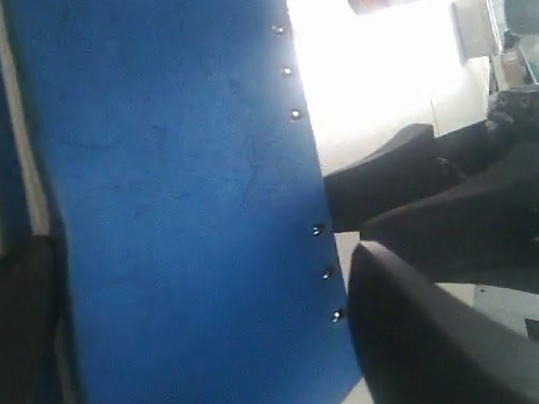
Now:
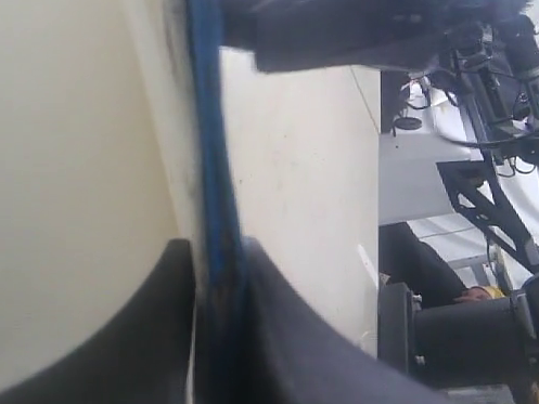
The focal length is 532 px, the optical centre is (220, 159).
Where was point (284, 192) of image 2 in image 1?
hidden
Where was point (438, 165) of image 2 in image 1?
[530, 320]
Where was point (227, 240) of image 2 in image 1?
moved
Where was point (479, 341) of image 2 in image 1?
out of view
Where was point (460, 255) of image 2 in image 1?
out of view
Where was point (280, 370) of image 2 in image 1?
on the gripper
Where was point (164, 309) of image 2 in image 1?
on the gripper
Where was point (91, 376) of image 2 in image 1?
on the gripper
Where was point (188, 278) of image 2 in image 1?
on the gripper
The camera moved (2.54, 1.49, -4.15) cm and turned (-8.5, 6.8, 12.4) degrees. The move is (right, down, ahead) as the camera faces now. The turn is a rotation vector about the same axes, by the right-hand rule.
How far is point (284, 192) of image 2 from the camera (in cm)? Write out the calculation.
Match in image 1: hidden, so can't triangulate
Depth ≈ 39.0 cm
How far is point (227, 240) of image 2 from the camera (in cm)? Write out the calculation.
Match in image 1: it moved, so can't triangulate
Depth ≈ 10.8 cm
